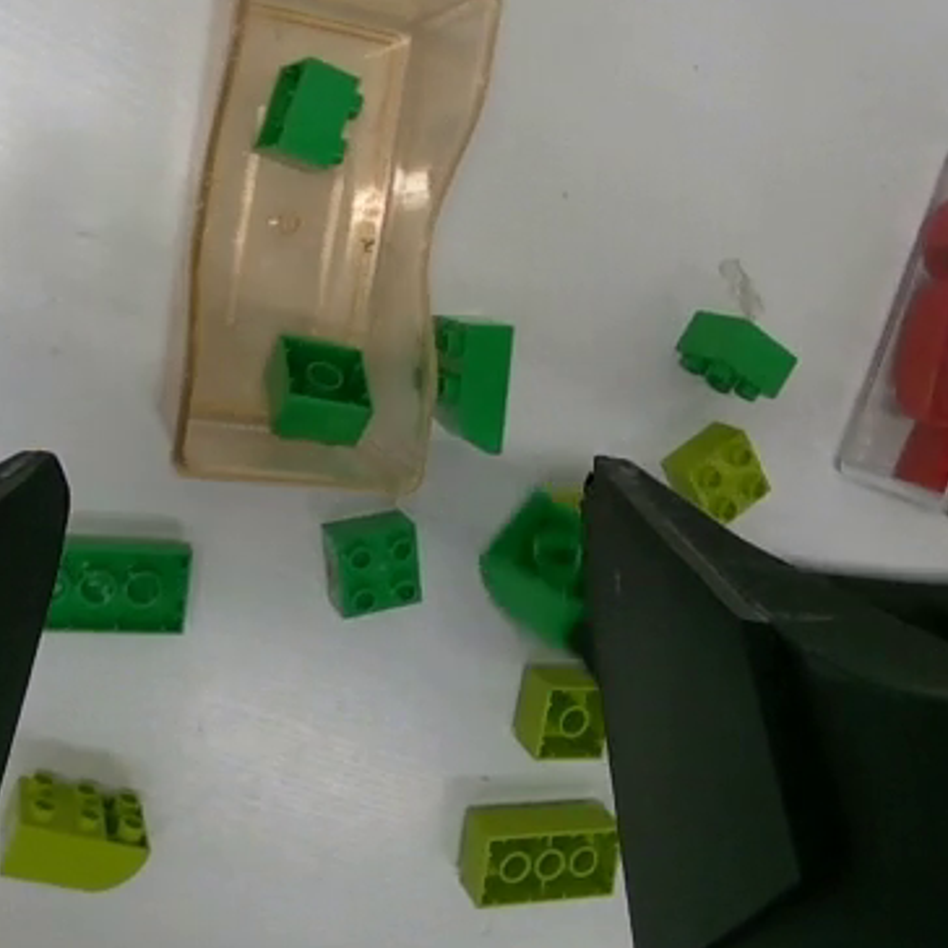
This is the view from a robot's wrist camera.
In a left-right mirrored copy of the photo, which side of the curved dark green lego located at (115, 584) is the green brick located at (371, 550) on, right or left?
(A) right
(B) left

(B) left

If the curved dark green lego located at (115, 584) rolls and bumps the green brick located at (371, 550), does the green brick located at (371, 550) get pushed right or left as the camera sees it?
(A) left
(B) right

(B) right

